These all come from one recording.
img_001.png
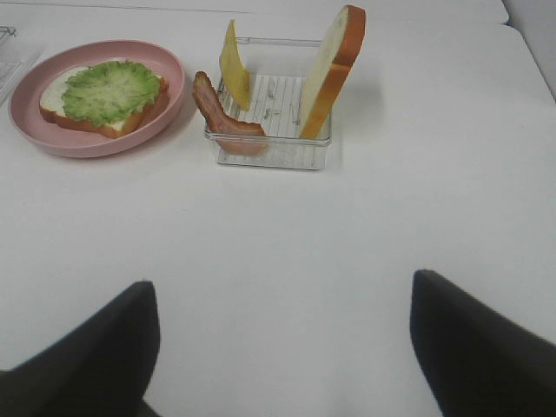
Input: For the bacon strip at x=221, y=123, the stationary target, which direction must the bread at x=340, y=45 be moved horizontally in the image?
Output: left
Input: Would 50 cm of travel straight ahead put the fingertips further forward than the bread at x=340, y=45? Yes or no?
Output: yes
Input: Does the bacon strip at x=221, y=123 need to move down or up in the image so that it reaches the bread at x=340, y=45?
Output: up
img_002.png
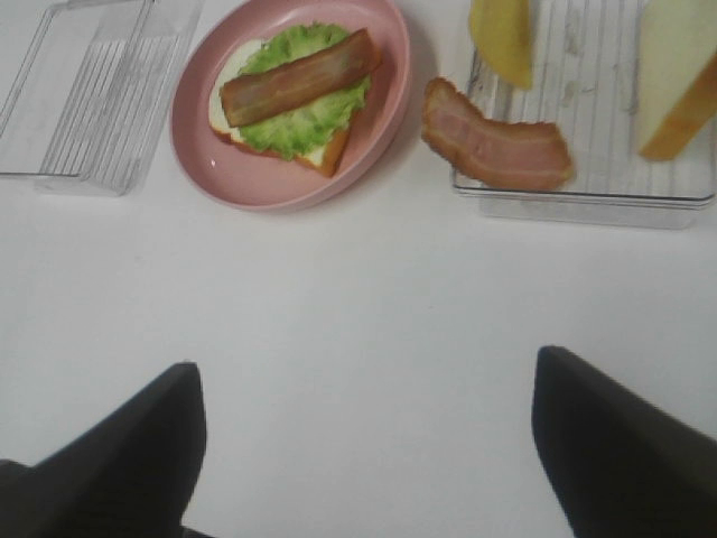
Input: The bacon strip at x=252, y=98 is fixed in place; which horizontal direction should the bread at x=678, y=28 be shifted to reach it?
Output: left
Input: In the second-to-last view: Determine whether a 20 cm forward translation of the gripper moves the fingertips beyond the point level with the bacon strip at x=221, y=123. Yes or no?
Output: no
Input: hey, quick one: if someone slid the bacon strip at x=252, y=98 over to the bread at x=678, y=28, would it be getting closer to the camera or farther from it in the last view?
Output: closer
